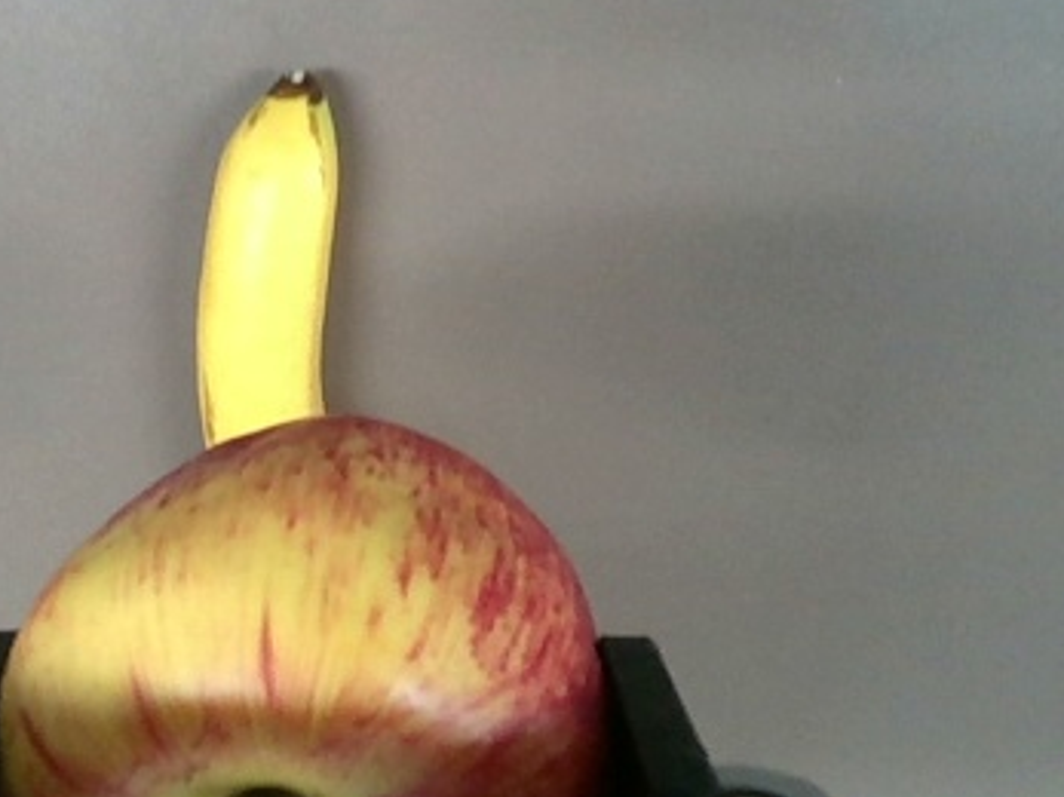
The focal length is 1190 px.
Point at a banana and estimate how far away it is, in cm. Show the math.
Pixel: (271, 216)
Endpoints: (204, 255), (329, 263)
Size in pixels = sqrt((329 - 204)^2 + (263 - 255)^2) = 125 px
Physical size ≈ 3.6 cm
Depth = focal length * physical size / size in pixels = 1190 * 3.6 / 125 = 34.3 cm
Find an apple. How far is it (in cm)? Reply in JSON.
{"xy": [298, 712], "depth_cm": 11.5}
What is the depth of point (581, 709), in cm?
12.6
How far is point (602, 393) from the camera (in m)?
0.383
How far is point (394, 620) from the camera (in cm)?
11.8
